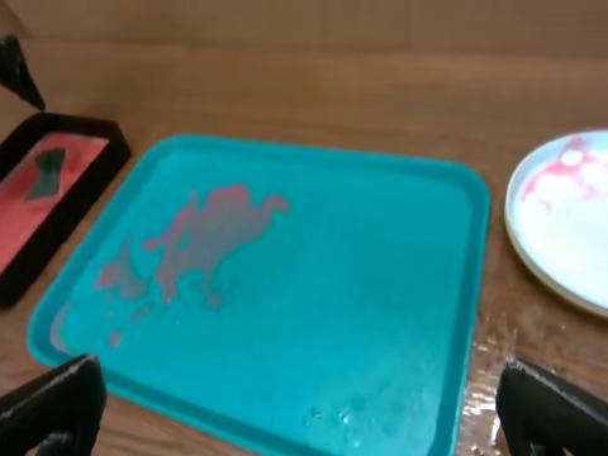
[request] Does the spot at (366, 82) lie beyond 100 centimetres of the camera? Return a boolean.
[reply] False
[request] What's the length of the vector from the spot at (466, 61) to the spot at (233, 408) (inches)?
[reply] 19 inches.
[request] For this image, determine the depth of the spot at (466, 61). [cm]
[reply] 53 centimetres.
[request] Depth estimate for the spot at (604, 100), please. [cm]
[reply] 44 centimetres.
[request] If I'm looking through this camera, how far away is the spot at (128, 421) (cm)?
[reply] 34 centimetres.
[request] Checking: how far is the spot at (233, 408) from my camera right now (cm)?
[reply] 33 centimetres.
